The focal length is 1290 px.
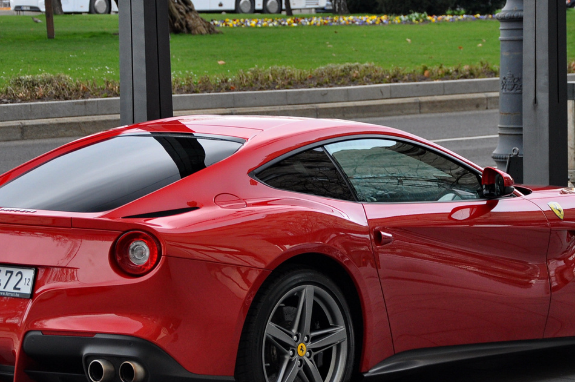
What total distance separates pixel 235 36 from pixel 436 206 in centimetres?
2703

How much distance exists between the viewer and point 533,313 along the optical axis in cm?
577

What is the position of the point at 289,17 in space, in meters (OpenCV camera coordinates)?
(0.07, -5.75, 42.64)

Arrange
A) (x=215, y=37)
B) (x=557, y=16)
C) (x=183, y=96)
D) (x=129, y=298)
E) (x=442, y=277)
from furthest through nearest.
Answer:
(x=215, y=37)
(x=183, y=96)
(x=557, y=16)
(x=442, y=277)
(x=129, y=298)

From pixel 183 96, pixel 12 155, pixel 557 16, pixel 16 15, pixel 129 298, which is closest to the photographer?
pixel 129 298

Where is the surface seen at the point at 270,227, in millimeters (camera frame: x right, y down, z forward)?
(-64, 137, 4797)

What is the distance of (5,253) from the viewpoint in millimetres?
4749

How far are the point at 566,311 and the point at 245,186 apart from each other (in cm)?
184

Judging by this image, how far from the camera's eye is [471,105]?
74.9ft

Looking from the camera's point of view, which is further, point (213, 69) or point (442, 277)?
point (213, 69)

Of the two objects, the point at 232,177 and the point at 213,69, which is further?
the point at 213,69

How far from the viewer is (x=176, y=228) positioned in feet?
15.0

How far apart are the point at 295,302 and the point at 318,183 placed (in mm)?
542

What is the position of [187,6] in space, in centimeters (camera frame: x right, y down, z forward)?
(-245, -453, 3175)

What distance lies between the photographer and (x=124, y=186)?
4.89 meters

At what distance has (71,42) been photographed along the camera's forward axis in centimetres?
2836

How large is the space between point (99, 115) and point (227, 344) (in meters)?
15.0

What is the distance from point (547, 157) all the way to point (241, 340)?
4333 mm

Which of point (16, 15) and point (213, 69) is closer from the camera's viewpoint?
point (213, 69)

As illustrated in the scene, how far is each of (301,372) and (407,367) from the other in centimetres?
56

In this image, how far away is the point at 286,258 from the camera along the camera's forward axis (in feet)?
15.8

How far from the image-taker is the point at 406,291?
5.23 meters

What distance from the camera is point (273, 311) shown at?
15.8 feet
